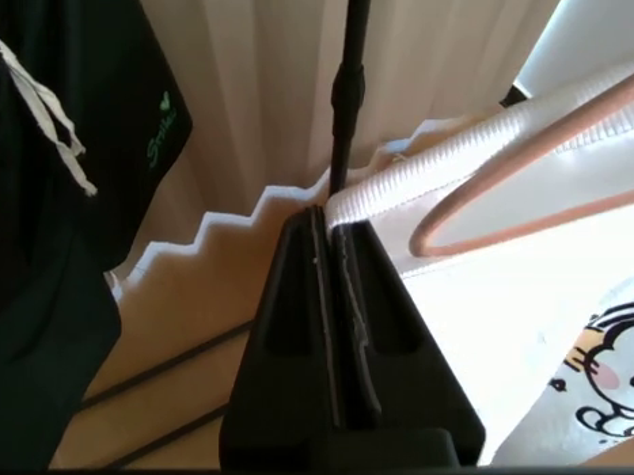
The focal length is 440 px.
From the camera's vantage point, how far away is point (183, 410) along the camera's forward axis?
1.049 meters

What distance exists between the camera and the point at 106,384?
1.060 meters

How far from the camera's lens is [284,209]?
1.373 meters

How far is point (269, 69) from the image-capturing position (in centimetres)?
94.2

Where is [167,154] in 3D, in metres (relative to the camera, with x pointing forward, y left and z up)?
(0.583, 0.202, 0.112)

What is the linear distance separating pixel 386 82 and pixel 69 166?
38.90 inches

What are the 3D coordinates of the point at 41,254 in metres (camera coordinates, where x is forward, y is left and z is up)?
(0.392, 0.255, -0.016)

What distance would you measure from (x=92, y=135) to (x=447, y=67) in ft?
3.661

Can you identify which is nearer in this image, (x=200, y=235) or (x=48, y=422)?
(x=48, y=422)

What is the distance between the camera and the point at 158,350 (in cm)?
112.4

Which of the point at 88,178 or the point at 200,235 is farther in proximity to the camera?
the point at 200,235

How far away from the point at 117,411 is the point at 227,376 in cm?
27.7

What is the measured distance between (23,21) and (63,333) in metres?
0.302

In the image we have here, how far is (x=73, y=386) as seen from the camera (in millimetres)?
473

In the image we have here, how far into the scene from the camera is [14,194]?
29.9 centimetres

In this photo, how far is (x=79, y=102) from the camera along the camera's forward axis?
0.378 meters

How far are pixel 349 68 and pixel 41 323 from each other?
0.405 meters

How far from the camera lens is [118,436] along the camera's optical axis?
3.317 feet

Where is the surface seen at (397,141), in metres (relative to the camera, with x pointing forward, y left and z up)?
(1.489, -0.264, 0.318)

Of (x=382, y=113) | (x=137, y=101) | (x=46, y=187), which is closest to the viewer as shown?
(x=46, y=187)

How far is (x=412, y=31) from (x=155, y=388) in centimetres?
108.0

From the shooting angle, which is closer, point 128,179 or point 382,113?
point 128,179

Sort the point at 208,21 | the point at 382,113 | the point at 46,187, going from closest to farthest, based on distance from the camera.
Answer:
the point at 46,187
the point at 208,21
the point at 382,113
